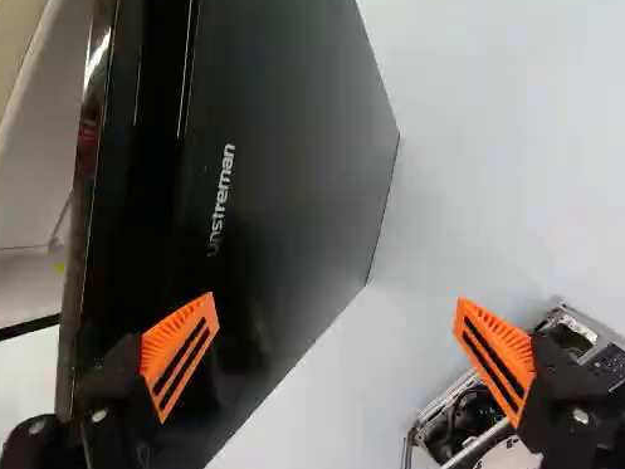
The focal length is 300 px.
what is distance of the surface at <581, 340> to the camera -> about 0.613 m
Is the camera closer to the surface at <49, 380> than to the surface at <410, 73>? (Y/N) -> N
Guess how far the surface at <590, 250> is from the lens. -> about 0.679 m
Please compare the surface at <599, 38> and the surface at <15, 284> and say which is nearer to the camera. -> the surface at <15, 284>
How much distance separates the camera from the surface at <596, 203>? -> about 0.671 m
